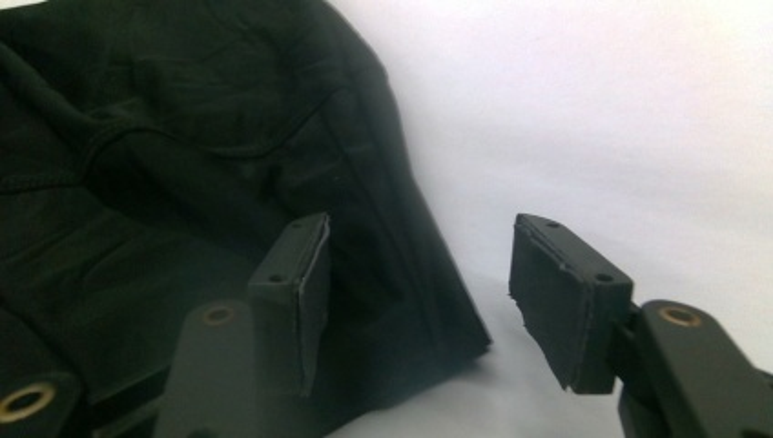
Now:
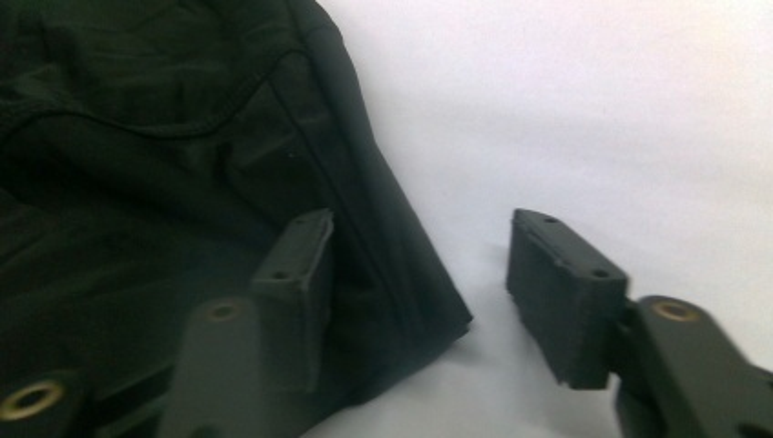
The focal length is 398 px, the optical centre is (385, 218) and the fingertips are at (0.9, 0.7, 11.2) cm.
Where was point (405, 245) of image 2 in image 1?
[435, 270]
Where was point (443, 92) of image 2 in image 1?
[478, 126]
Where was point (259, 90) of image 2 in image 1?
[310, 120]
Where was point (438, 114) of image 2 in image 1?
[472, 146]
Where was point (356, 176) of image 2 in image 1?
[393, 202]
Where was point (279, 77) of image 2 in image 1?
[329, 110]
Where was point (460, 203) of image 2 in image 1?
[488, 234]
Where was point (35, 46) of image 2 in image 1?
[122, 74]
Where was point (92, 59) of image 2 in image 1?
[170, 88]
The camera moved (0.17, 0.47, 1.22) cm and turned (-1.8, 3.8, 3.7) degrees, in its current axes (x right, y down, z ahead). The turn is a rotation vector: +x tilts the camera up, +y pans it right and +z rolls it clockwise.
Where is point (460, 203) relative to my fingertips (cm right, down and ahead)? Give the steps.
Match in image 1: (488, 234)
Lens distortion: small
Without the rotation = (488, 234) rotated by (1.8, -3.8, -3.7) degrees = (461, 216)
Disparity in y = 216 - 203 = 13 px
Pixels from centre = 216 - 218 = -2 px
Depth = (focal length * move down - pixels from centre * move ahead) / disparity = (398 * 0.47 - (-2) * 1.22) / 13 = (187.06 - (-2.44)) / 13 = 189.5 / 13 = 14.6 cm
Right of the camera = (x - centre x) * depth / focal length = (460 - 385) * 14.6 / 398 = 2.8 cm
Down from the camera = (y - centre y) * depth / focal length = (203 - 218) * 14.6 / 398 = -0.6 cm
From the fingertips = (right, down, depth) - fingertips = (2.8, -0.6, 14.6) - (0.9, 0.7, 11.2) = (1.9, -1.3, 3.4) cm
Between the fingers? no
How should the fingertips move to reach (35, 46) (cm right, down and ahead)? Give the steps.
Match in image 1: (122, 74)
Lens distortion: small, but the parallax is too slight for a reliable depth
Depth by eye ≈ 19.5 cm
Right of the camera ≈ -17.3 cm
Down from the camera ≈ -8.5 cm
From the fingertips = (right, down, depth) - fingertips = (-17.3, -8.5, 19.5) - (0.9, 0.7, 11.2) = (-18.2, -9.2, 8.3) cm
Between the fingers? no
